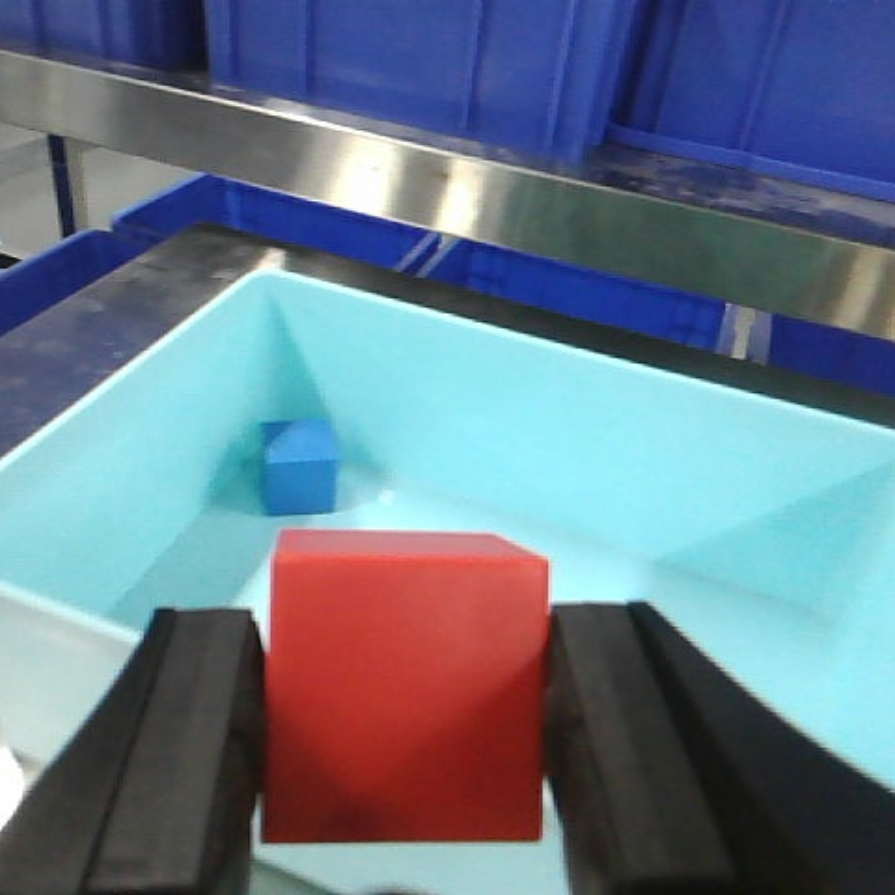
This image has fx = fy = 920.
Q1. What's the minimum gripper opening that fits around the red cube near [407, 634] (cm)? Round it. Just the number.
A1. 3

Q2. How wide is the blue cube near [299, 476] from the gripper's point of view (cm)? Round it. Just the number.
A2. 3

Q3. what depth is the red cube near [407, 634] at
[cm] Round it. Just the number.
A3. 11

